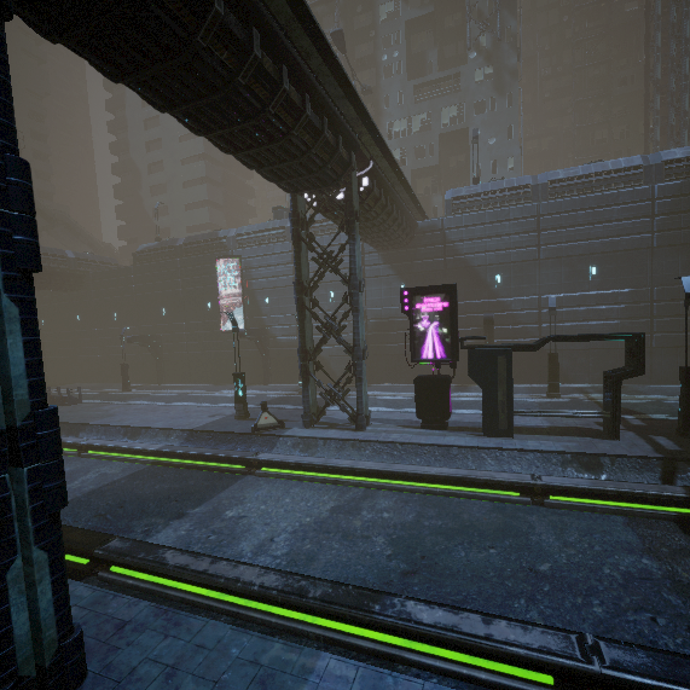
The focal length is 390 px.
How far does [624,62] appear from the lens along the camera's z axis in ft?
186

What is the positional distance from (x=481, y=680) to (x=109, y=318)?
44.3 meters

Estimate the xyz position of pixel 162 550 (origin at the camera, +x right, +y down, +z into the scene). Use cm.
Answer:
(-421, 474, 855)

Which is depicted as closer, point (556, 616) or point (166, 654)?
point (166, 654)

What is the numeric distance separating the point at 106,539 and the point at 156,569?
2135mm

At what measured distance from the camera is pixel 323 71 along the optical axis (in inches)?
465

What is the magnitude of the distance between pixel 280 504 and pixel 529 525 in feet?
24.0

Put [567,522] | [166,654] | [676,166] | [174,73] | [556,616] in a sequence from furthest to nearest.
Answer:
[676,166] > [567,522] > [174,73] > [556,616] > [166,654]

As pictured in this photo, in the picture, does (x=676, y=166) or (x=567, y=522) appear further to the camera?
(x=676, y=166)

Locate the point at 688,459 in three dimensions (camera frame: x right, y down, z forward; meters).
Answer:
(10.36, 3.50, 12.00)

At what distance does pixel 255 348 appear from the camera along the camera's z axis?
34.1 meters

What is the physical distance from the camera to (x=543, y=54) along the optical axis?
196 feet

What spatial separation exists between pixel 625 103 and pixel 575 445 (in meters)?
65.0

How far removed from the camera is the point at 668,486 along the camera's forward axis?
10.9m

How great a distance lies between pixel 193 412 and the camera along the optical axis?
2257 centimetres

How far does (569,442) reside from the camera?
45.8ft

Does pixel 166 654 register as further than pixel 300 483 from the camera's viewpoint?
No

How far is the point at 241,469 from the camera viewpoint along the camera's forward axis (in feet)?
49.6

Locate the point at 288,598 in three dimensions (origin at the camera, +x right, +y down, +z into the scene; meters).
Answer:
(-1.05, 4.68, 6.90)

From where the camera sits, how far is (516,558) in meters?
9.01

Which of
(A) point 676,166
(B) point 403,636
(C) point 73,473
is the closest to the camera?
(B) point 403,636

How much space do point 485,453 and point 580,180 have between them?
20947 mm

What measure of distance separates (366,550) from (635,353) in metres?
11.4
